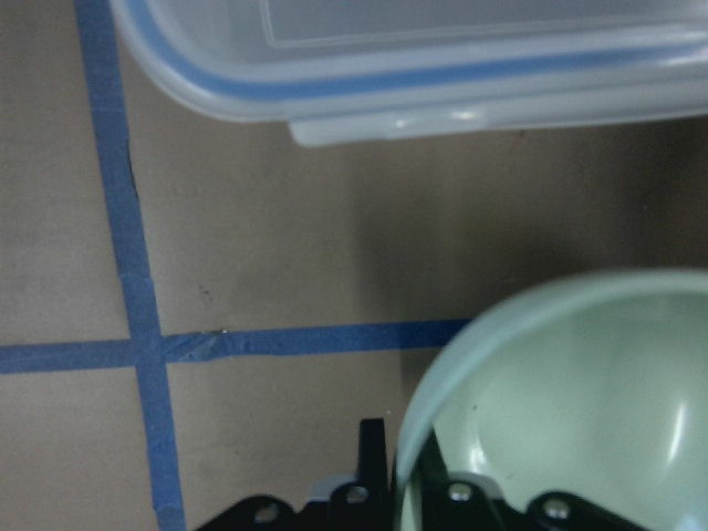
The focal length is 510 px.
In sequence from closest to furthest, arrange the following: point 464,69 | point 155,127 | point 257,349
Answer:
point 464,69 < point 155,127 < point 257,349

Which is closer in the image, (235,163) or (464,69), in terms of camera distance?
(464,69)

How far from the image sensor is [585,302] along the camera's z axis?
16.9cm

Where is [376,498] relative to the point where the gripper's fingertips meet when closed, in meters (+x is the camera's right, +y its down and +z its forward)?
(-0.007, -0.007, -0.048)

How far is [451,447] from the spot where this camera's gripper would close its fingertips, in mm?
31

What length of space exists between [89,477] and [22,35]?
147mm

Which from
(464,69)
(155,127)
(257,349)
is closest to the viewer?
(464,69)

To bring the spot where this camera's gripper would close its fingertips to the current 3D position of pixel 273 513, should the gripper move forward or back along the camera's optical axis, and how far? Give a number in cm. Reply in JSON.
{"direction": "back", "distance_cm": 5.6}

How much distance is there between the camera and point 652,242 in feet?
0.582

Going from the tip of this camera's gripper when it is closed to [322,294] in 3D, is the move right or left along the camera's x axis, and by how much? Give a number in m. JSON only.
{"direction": "left", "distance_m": 0.023}

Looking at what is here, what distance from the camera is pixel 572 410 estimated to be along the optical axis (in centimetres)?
18.3

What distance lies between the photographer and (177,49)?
3.05 inches

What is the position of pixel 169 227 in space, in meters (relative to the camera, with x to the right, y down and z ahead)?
(-0.059, -0.012, 0.163)

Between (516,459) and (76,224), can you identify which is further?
(516,459)

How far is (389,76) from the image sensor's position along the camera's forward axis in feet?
0.267

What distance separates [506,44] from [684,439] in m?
0.143

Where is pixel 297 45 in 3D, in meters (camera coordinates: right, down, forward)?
(-0.017, -0.064, 0.151)

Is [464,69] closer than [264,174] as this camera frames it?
Yes

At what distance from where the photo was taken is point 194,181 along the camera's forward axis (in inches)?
6.29

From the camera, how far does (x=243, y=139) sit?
0.517 feet

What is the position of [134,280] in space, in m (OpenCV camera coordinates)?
(-0.072, 0.005, 0.167)

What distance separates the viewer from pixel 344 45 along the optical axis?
0.152 m

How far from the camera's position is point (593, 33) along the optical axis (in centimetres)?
15.6

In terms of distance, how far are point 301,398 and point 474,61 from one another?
13.4cm

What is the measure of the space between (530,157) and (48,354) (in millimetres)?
171

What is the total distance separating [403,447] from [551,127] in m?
0.109

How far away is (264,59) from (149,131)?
1.61 inches
